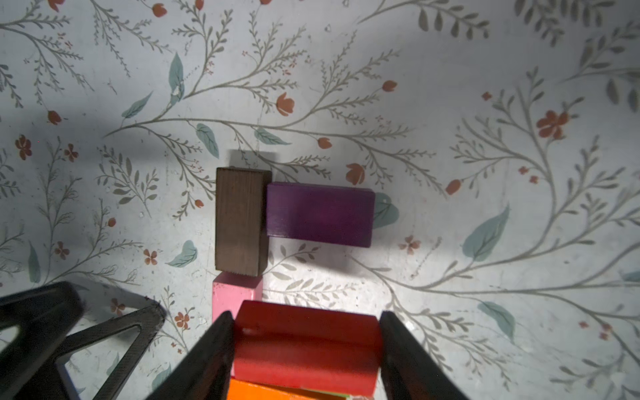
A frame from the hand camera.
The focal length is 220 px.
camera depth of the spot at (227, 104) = 13.9 cm
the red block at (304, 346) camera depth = 8.9 cm
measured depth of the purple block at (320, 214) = 12.3 cm
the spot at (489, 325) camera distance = 12.8 cm
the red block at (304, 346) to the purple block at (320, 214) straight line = 5.8 cm
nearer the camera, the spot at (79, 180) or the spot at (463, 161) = the spot at (463, 161)
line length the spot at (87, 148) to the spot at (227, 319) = 16.7 cm
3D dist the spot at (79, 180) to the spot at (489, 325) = 28.8 cm
